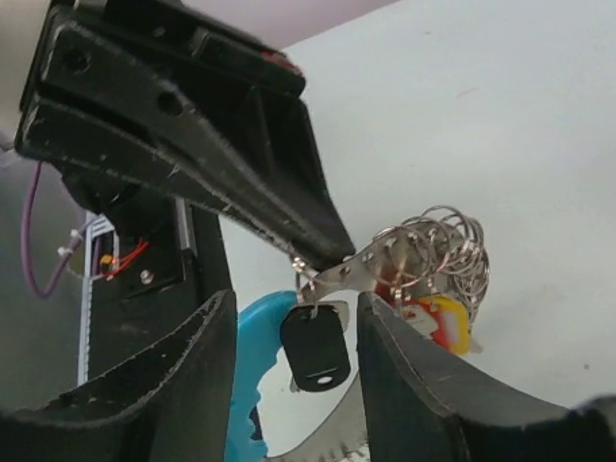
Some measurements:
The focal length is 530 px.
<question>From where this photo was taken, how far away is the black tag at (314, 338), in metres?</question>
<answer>Somewhere near 0.186 metres.</answer>
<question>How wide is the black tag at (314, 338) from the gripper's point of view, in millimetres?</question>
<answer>roughly 21 millimetres</answer>
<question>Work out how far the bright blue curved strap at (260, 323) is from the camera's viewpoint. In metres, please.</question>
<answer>0.187 metres from the camera.</answer>
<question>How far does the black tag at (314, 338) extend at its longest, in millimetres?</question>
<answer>32 millimetres, roughly.</answer>
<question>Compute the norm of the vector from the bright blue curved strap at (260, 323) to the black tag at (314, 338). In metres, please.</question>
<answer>About 0.020 metres.</answer>
